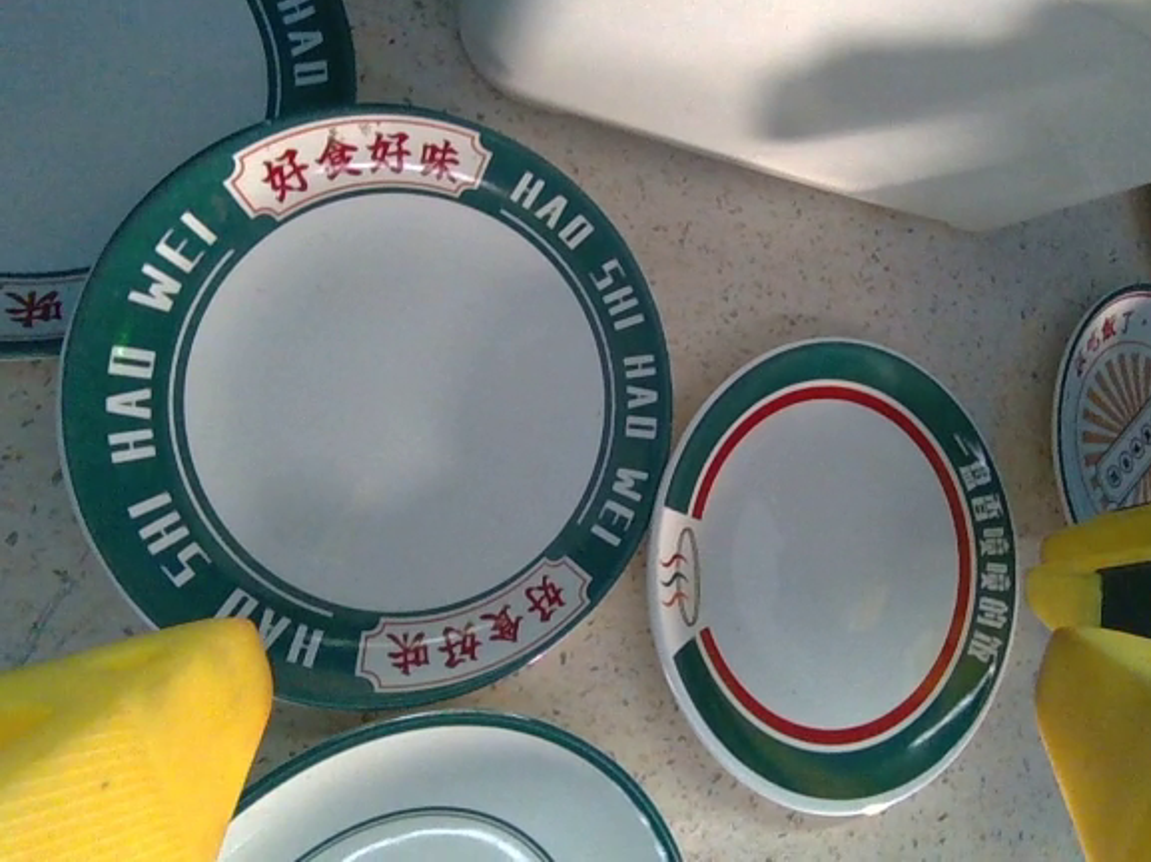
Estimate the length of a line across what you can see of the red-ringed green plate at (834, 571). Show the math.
Actual size ≈ 18.1 cm
Opposite edges: (832, 340), (832, 817)
Size in the image = 817 - 340 = 477 px
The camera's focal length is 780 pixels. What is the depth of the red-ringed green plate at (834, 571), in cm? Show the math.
Depth = focal length · actual size / size in the image = 780 · 18.1 / 477 = 29.6 cm
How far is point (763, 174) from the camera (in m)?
0.33
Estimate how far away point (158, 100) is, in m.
0.24
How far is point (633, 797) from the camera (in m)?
0.25
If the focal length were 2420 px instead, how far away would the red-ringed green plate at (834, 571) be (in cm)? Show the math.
Depth = focal length · actual size / size in the image = 2420 · 18.1 / 477 = 91.8 cm
